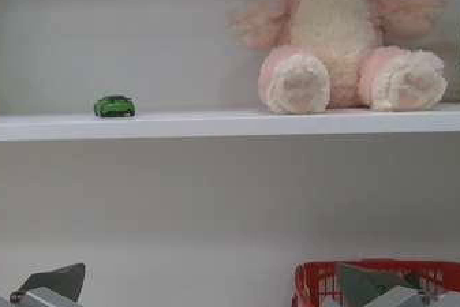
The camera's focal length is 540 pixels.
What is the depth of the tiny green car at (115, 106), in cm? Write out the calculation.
True span ≈ 4.5 cm
Edge pixels: (94, 106), (133, 106)
Span in pixels = 133 - 94 = 39 px
Depth = focal length · true span / span in pixels = 540 · 4.5 / 39 = 62.3 cm
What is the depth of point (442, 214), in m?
0.755
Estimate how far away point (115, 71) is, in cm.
78.4
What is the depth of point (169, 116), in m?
0.590
